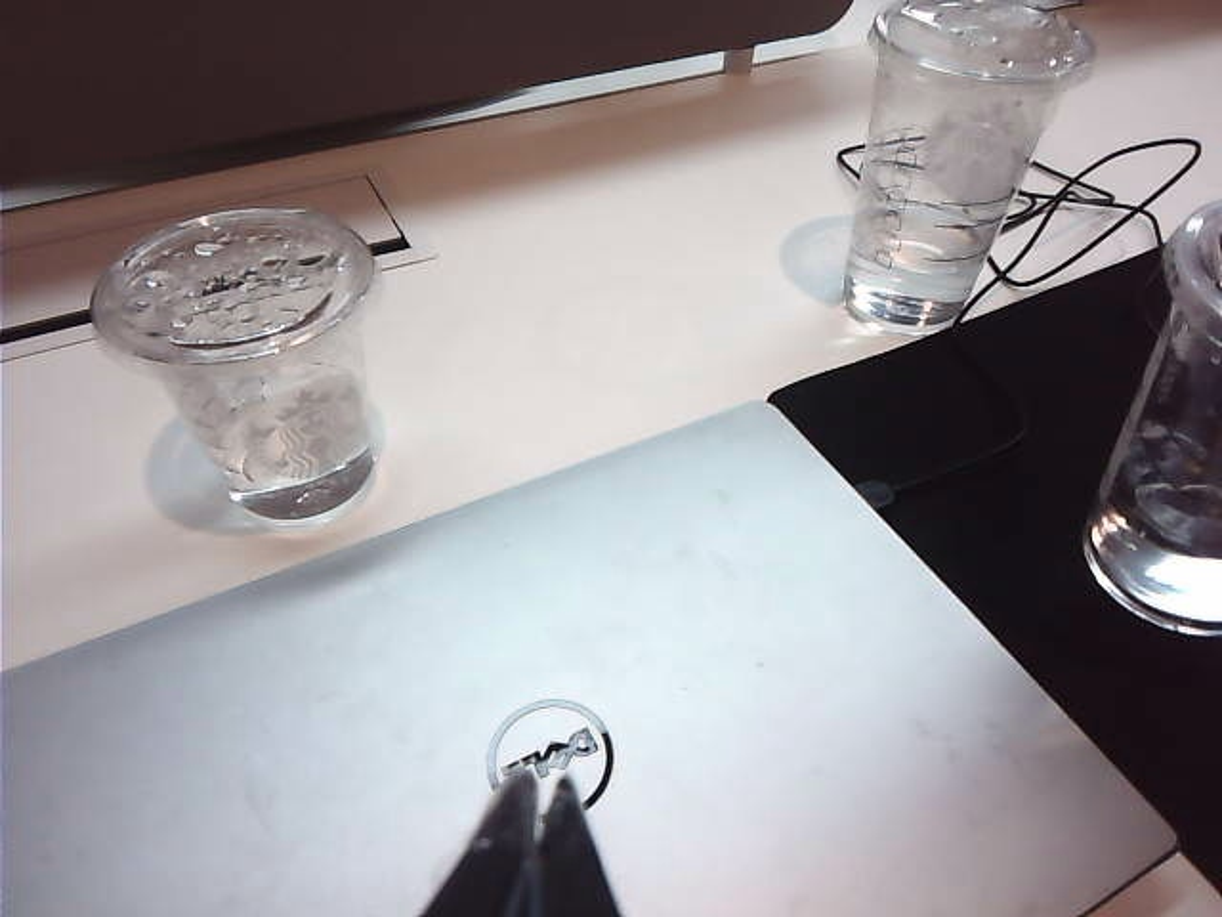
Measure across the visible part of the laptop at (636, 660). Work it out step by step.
Actual size ≈ 34.2 cm
Opposite edges: (41, 660), (1012, 660)
Size in pixels = 1012 − 41 = 971 px
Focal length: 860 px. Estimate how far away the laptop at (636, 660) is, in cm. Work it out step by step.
Distance = focal length × actual size / size in pixels = 860 × 34.2 / 971 = 30.3 cm
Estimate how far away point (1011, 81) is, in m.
0.364
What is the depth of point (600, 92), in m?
0.674
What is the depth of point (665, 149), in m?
0.615
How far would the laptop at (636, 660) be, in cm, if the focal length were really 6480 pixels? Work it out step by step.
Distance = focal length × actual size / size in pixels = 6480 × 34.2 / 971 = 228.2 cm
